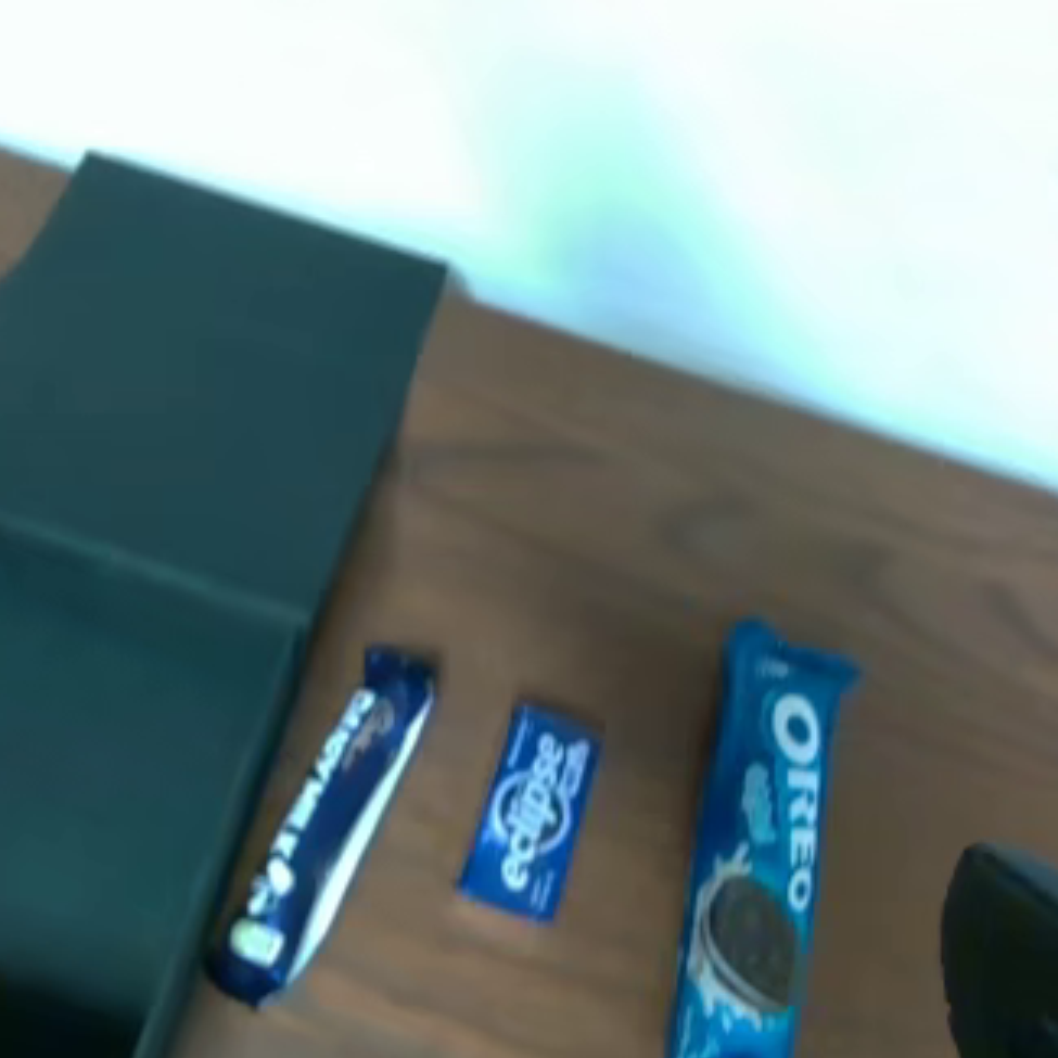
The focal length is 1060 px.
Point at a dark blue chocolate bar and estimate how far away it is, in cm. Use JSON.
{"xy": [512, 877], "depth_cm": 41.0}
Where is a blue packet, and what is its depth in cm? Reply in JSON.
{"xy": [743, 945], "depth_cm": 39.2}
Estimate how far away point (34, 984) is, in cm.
38.6
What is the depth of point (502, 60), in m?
0.468
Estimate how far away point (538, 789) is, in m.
0.425
